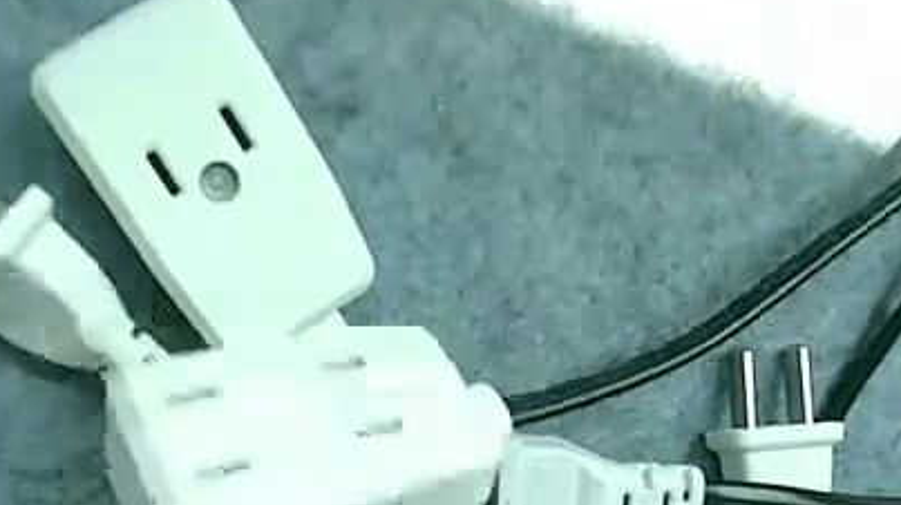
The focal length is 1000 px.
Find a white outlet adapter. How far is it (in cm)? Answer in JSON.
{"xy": [166, 106], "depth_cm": 14.8}
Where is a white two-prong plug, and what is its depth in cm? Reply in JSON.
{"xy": [792, 454], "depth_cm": 20.2}
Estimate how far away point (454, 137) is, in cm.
17.9
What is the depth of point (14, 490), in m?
0.169
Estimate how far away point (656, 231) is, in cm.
19.4
